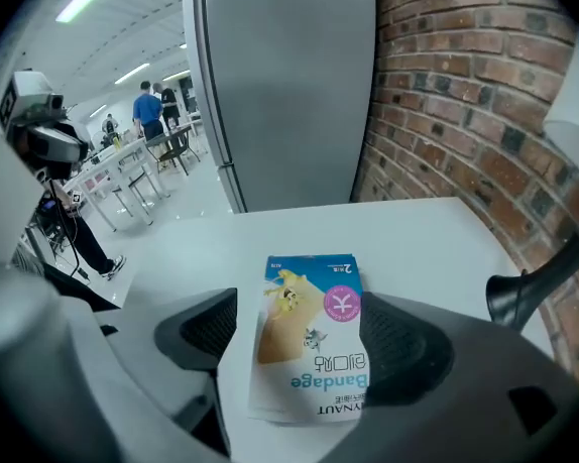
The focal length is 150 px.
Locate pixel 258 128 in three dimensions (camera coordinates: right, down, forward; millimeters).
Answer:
(-100, -323, 412)

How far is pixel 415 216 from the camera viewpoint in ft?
0.64

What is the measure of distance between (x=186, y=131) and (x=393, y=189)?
276.7cm

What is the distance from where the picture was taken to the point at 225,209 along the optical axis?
139.4cm

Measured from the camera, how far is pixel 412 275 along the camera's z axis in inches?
5.46

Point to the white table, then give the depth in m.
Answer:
(179, 248), 0.183 m

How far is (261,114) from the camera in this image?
381 mm

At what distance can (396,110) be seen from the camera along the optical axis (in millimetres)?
327

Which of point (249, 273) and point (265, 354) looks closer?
point (265, 354)

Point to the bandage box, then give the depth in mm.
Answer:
(311, 320), 105 mm

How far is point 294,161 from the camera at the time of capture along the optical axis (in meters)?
0.52

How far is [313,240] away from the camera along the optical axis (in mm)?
180

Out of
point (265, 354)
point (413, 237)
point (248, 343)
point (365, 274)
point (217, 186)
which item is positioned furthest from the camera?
point (217, 186)

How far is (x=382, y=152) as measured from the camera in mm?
460

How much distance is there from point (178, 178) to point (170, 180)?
13.1cm

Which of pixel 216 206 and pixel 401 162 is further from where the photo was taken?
pixel 216 206

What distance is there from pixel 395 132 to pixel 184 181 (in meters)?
2.44

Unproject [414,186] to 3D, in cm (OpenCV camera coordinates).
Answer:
(37.0, -12.8, 35.7)

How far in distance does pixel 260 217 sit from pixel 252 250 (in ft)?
0.18
